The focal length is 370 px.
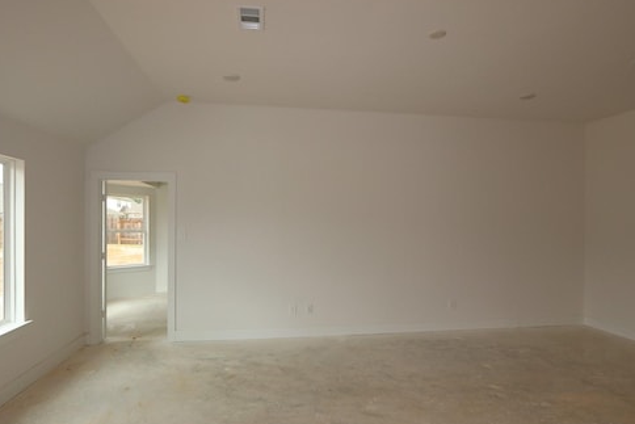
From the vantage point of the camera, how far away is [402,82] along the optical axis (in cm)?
351

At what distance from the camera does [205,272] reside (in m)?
4.26

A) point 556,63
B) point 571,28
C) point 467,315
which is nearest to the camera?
point 571,28

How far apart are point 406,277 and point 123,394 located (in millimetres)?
3194

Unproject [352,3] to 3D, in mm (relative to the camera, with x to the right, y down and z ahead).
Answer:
(213, -1259, 2231)

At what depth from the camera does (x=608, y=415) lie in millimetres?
2535

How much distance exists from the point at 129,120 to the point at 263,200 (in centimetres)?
168

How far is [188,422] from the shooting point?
2.54 m

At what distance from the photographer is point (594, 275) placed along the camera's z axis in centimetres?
476

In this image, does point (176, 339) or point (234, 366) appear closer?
point (234, 366)

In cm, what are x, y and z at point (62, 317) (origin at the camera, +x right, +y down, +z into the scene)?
(-251, 104, 368)

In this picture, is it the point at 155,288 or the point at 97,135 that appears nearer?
the point at 97,135

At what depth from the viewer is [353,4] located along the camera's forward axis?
224 centimetres

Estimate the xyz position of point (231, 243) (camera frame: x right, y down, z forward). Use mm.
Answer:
(-999, 371, 4306)

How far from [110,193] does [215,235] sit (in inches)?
139

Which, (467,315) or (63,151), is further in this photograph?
(467,315)

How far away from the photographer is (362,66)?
3.16 m

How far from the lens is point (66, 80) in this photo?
2879mm

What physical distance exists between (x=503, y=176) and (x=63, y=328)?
536cm

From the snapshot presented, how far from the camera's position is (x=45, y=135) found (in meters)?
3.42

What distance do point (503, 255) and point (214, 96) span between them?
4.08 meters

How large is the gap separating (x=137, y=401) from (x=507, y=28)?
12.6 feet

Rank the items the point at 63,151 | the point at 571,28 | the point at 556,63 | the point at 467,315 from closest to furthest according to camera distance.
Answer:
1. the point at 571,28
2. the point at 556,63
3. the point at 63,151
4. the point at 467,315
